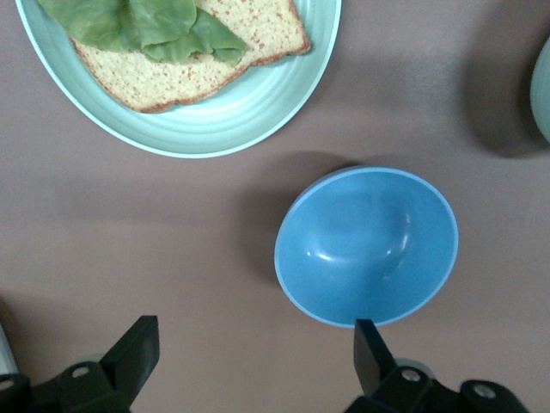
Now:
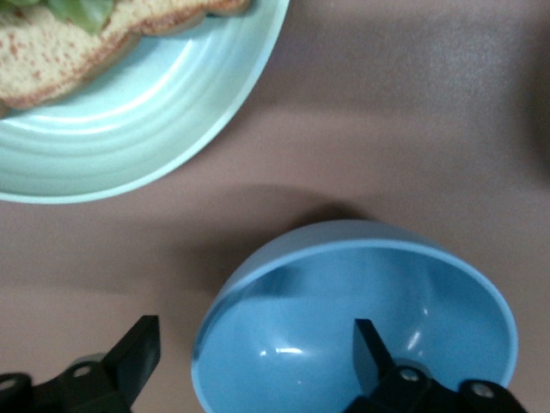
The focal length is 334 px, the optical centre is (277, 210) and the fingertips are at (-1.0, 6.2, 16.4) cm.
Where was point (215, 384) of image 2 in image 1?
[284, 269]
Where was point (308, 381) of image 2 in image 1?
[336, 277]
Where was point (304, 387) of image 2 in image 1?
[334, 281]
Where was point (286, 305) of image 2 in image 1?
[322, 226]
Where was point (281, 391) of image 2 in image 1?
[321, 281]
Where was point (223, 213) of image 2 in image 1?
[284, 170]
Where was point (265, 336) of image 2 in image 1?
[311, 245]
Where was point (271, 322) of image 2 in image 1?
[314, 236]
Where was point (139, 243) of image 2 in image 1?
[231, 189]
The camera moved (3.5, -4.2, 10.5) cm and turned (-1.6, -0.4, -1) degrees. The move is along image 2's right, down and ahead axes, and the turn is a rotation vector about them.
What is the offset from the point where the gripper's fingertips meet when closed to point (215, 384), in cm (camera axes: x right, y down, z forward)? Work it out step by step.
In image 1: (284, 269)
Lens distortion: small
Corrected for the turn = (284, 269) rotated by (1.6, 0.4, 1) degrees = (285, 260)
Shift in y = 260 − 384 = -124 px
Pixels from centre = 260 − 210 = 50 px
Depth = (focal length × move down − pixels from centre × move ahead) / shift = (334 × (-4.2) − 50 × 10.5) / (-124) = (-1402.8 − 525) / (-124) = -1927.8 / (-124) = 15.5 cm
Right of the camera = (x − centre x) × depth / focal length = (215 − 277) × 15.5 / 334 = -2.9 cm
Down from the camera = (y − centre y) × depth / focal length = (384 − 210) × 15.5 / 334 = 8.1 cm
From the fingertips = (right, down, depth) − fingertips = (-2.9, 8.1, 15.5) − (-1.0, 6.2, 16.4) = (-1.9, 1.9, -0.9) cm
Would the fingertips close on that exact spot? maybe
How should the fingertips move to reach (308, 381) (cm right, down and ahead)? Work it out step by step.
In image 1: (336, 277)
Lens distortion: small
Corrected for the turn = (336, 277) rotated by (1.6, 0.4, 1) degrees = (337, 268)
Shift in y = 268 − 381 = -113 px
Pixels from centre = 268 − 210 = 58 px
Depth = (focal length × move down − pixels from centre × move ahead) / shift = (334 × (-4.2) − 58 × 10.5) / (-113) = (-1402.8 − 609) / (-113) = -2011.8 / (-113) = 17.8 cm
Right of the camera = (x − centre x) × depth / focal length = (308 − 277) × 17.8 / 334 = 1.7 cm
Down from the camera = (y − centre y) × depth / focal length = (381 − 210) × 17.8 / 334 = 9.1 cm
From the fingertips = (right, down, depth) − fingertips = (1.7, 9.1, 17.8) − (-1.0, 6.2, 16.4) = (2.7, 2.9, 1.4) cm
Would the fingertips close on that exact spot? no
